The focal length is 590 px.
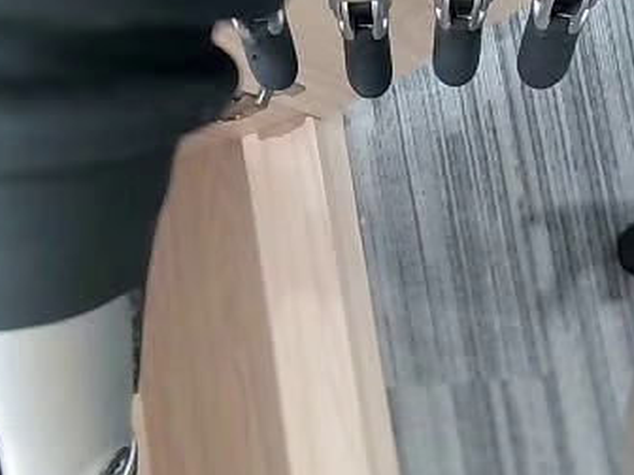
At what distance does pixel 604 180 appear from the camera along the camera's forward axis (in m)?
0.565

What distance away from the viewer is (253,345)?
0.703 meters

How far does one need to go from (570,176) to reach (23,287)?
1.947ft

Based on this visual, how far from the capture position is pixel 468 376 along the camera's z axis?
0.638 m

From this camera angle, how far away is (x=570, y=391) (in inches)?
23.01

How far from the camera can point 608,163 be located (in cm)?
56.3

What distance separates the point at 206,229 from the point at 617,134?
473 millimetres

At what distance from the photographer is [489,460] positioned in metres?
0.628

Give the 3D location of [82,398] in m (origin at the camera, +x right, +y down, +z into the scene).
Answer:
(-0.032, 0.022, 0.084)

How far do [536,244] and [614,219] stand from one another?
0.250 ft

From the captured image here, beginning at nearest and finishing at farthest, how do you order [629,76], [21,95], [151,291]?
[21,95]
[629,76]
[151,291]

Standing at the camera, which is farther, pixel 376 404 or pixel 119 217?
pixel 376 404

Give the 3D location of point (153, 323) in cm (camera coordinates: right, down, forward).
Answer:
(-21.2, 11.0, 78.4)

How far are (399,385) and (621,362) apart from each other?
0.237 metres

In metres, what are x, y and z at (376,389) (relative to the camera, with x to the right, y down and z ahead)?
(0.070, 0.173, 0.683)

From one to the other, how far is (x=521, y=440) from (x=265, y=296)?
1.046ft

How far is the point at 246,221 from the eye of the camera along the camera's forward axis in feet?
2.313

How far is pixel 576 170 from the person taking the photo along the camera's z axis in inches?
22.74

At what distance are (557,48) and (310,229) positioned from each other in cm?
51.9

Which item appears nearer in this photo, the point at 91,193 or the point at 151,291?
the point at 91,193

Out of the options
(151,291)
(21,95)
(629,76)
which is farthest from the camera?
(151,291)

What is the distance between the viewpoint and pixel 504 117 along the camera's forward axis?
0.613 meters
